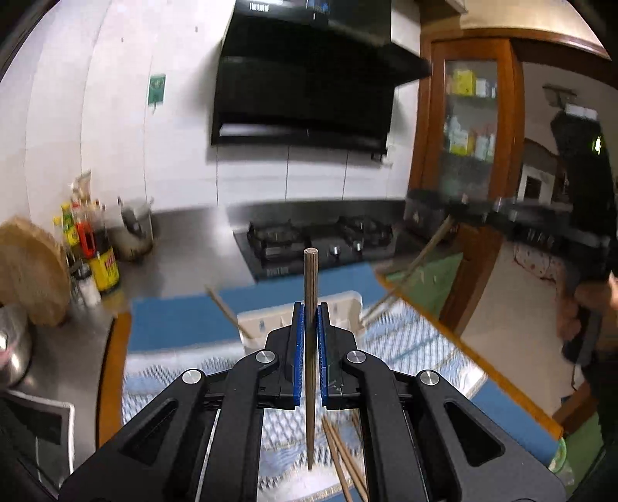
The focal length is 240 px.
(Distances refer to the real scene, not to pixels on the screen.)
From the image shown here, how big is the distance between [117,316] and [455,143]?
1734 mm

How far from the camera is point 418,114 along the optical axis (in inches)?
48.95

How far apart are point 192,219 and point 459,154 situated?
1.48 metres

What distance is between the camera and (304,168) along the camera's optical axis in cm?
110.9

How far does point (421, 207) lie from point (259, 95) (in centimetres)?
91.7

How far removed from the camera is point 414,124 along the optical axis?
50.61 inches

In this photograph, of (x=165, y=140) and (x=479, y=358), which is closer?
(x=479, y=358)

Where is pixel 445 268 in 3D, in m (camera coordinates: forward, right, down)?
(1.078, 0.680, 0.092)

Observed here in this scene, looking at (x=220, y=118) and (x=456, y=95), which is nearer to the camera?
(x=220, y=118)

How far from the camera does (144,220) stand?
70.4cm

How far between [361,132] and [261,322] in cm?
107.5

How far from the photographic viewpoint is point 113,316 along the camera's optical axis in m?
0.44

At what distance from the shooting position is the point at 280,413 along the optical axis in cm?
31.1

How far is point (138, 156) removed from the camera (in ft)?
2.41

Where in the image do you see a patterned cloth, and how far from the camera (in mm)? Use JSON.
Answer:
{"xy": [406, 343], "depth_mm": 460}

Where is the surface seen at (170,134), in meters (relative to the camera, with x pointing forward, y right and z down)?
(0.768, -0.577, -0.471)

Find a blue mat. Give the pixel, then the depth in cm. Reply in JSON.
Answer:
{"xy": [181, 320], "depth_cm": 46.1}

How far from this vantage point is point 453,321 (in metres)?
1.28

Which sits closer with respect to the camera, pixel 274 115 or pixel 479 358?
pixel 479 358

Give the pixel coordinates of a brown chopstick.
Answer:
(311, 293)
